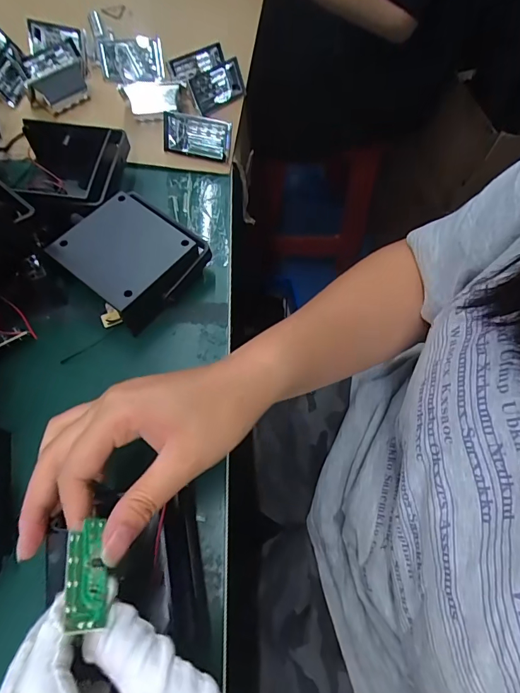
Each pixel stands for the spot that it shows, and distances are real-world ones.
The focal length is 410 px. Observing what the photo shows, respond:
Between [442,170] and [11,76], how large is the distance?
29.65 inches

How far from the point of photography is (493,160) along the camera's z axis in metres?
0.827

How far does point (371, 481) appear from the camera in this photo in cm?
38.2

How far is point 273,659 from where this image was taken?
37.6 centimetres

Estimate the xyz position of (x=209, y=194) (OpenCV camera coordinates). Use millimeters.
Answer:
(-48, -143, 391)

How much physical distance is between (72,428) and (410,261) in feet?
0.913

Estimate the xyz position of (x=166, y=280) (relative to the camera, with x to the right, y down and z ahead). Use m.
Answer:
(-0.073, -0.052, 0.325)

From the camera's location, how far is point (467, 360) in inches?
9.61

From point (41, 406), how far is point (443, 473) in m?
0.276

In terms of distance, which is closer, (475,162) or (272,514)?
(272,514)

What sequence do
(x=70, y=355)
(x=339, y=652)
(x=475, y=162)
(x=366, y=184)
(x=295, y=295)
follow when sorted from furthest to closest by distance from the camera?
1. (x=295, y=295)
2. (x=366, y=184)
3. (x=475, y=162)
4. (x=339, y=652)
5. (x=70, y=355)

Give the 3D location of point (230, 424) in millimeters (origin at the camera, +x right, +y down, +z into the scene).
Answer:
(-16, 43, 227)

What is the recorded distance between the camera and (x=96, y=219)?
0.325 metres

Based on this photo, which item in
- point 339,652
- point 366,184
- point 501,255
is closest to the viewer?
point 501,255

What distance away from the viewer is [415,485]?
0.866 ft

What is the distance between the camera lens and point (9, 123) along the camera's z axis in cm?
42.3

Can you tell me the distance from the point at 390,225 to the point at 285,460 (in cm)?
74.5

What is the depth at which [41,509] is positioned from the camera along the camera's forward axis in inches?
8.30

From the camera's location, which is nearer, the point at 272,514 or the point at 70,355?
the point at 70,355

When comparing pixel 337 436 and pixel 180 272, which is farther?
pixel 337 436

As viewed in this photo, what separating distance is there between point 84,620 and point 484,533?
0.641ft

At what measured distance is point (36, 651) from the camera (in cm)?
16.6

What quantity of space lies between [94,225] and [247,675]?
1.546ft
